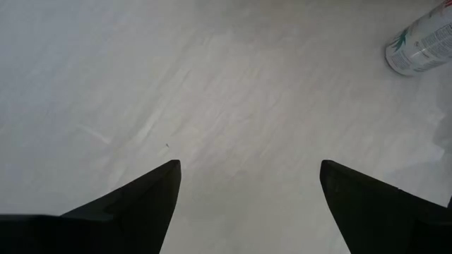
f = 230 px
Input: How far is the white canned beverage located at (419, 48) from the end effector fingertips?
Output: 0.252 metres.
